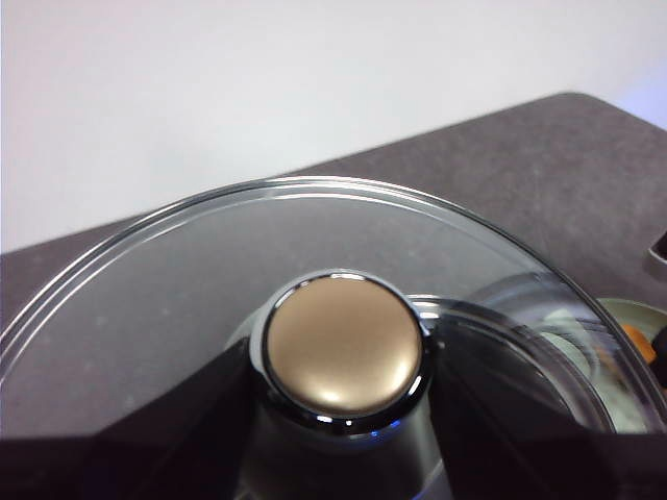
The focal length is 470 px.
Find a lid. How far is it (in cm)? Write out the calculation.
Pixel: (156, 304)
Endpoints: (21, 313), (597, 303)
Apparent size = √((597 − 21)² + (313 − 303)²) = 576 px
Physical size ≈ 20.3 cm
Distance from the camera = focal length × physical size ÷ apparent size = 470 × 20.3 ÷ 576 = 16.6 cm
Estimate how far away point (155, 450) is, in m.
0.073
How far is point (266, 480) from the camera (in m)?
0.113
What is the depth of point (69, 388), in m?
0.163
